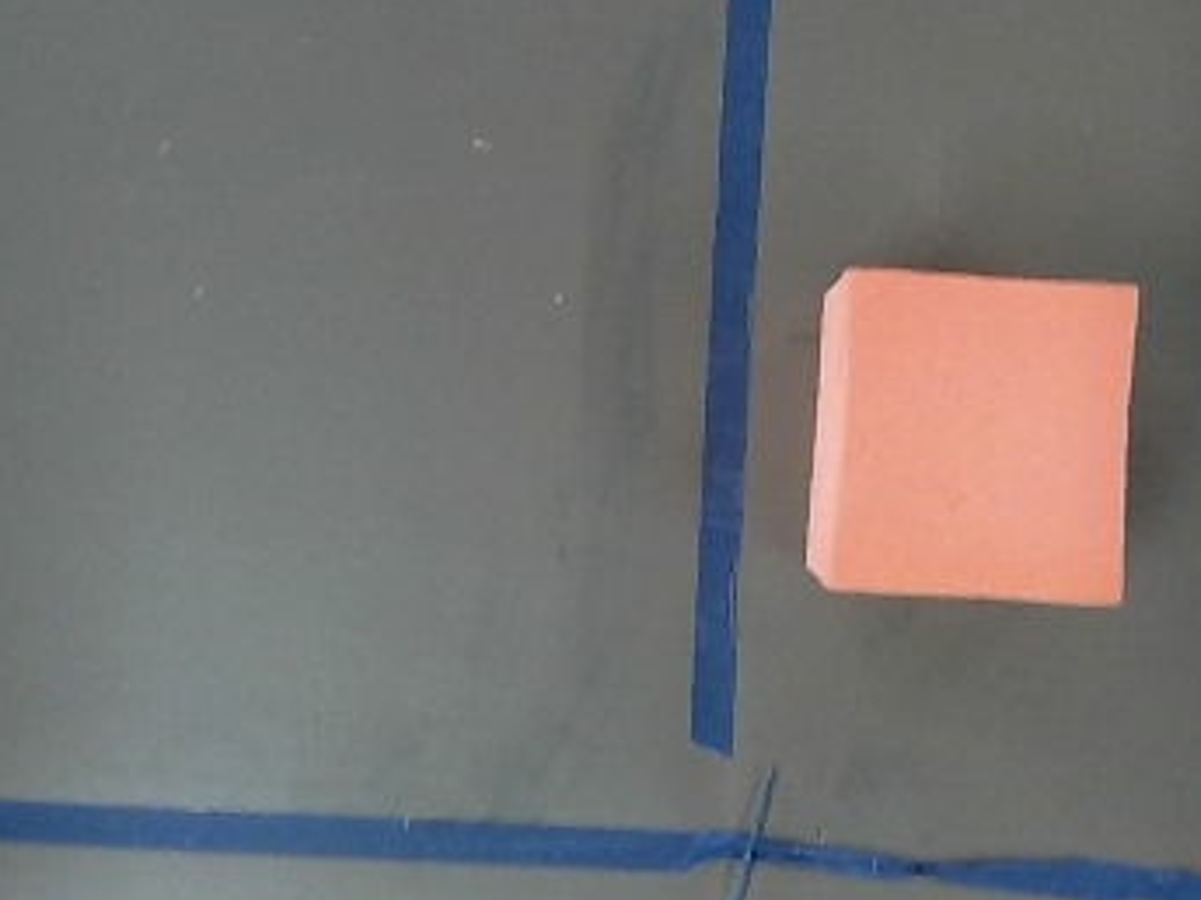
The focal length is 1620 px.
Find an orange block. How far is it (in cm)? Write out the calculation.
Pixel: (972, 430)
Endpoints: (963, 594), (982, 277)
Apparent span = √((982 - 963)² + (594 - 277)²) = 318 px
Physical span ≈ 6.2 cm
Distance = focal length · physical span / apparent span = 1620 · 6.2 / 318 = 31.6 cm
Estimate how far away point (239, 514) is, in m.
0.374
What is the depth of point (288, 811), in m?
0.378
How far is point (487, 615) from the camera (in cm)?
37.6
